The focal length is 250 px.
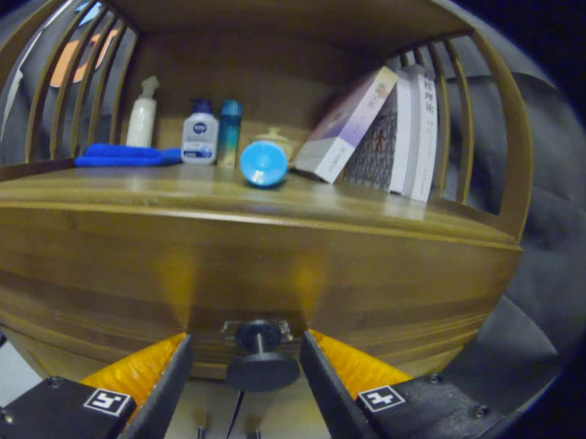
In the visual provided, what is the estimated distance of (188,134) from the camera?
1.265ft

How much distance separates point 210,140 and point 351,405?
1.474 feet

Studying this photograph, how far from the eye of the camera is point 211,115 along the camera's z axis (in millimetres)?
390

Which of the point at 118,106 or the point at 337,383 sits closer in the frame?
the point at 337,383

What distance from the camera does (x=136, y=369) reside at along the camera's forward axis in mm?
74

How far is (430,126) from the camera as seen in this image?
31.4 cm

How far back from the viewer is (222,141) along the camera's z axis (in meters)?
0.421

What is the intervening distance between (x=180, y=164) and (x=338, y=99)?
33.8 centimetres

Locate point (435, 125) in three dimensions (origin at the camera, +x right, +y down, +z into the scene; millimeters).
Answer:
(234, -172, 312)

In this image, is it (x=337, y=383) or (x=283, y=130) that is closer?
(x=337, y=383)

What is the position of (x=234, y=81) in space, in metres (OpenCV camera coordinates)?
(-0.097, -0.321, 0.409)

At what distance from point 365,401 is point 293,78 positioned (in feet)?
1.811

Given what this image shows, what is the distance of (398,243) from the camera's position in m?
0.128

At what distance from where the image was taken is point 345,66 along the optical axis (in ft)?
1.446

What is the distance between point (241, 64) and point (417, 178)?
0.406 metres

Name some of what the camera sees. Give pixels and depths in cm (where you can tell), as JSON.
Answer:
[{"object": "blue round cup", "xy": [263, 162], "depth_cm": 17.5}, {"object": "wooden countertop", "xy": [92, 190]}, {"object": "white lotion bottle", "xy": [200, 133], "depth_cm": 39.0}, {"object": "folded blue cloth", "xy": [122, 152], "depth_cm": 28.6}, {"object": "white spray bottle", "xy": [142, 115], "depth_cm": 34.5}]

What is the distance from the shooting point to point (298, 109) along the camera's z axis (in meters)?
0.456

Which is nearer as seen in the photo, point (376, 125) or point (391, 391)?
point (391, 391)
